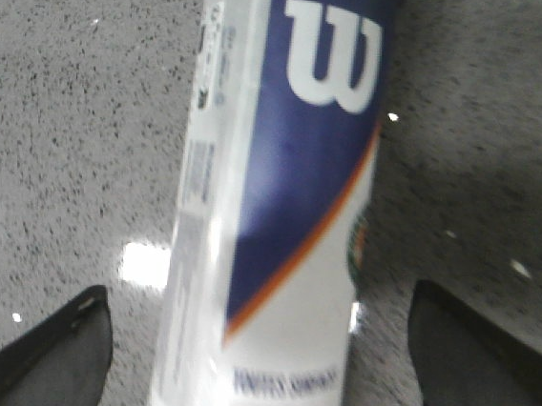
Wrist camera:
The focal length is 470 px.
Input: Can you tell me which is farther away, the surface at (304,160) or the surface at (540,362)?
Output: The surface at (304,160).
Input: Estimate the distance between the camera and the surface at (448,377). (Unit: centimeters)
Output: Roughly 9.7cm.
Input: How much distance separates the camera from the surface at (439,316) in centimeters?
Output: Roughly 9.9cm.
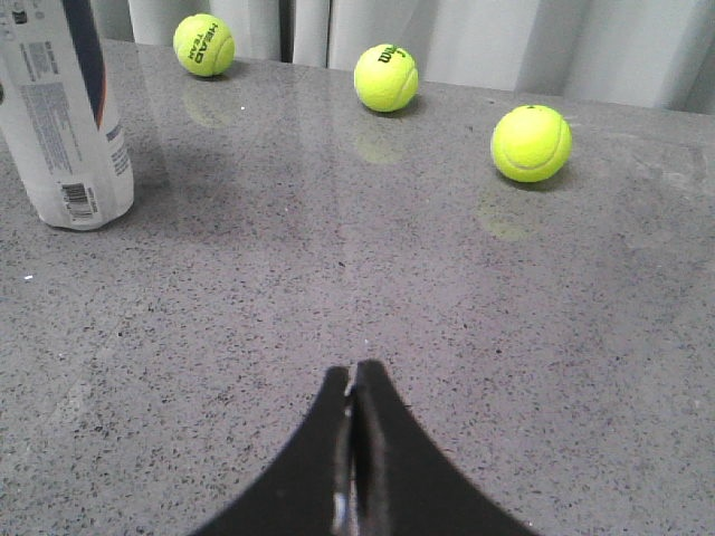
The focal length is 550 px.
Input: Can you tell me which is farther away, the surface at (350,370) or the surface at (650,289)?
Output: The surface at (650,289).
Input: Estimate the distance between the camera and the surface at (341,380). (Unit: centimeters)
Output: Roughly 10.4cm.
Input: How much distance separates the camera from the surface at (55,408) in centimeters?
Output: Roughly 29.7cm.
